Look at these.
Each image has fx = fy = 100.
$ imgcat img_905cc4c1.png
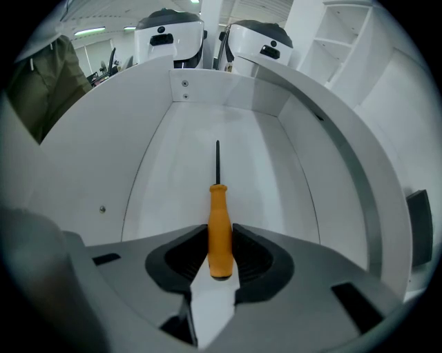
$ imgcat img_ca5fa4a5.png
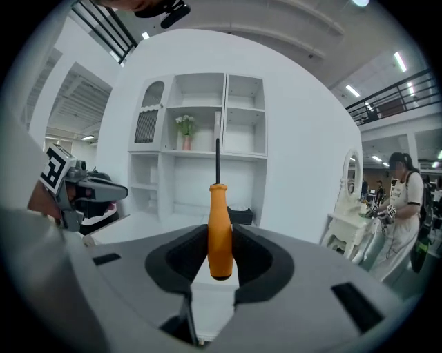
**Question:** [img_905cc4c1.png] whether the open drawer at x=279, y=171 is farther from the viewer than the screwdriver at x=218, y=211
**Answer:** Yes.

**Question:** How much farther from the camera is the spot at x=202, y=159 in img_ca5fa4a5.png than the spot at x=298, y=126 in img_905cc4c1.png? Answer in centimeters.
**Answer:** 68.1

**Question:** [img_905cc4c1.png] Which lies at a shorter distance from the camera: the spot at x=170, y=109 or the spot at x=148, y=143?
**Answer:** spot at x=148, y=143

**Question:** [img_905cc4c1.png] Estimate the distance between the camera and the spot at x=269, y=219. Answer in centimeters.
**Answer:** 12.6

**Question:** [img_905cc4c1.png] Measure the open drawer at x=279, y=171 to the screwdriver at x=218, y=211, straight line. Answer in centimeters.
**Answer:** 12.6

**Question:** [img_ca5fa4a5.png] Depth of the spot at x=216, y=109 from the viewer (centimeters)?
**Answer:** 63.1

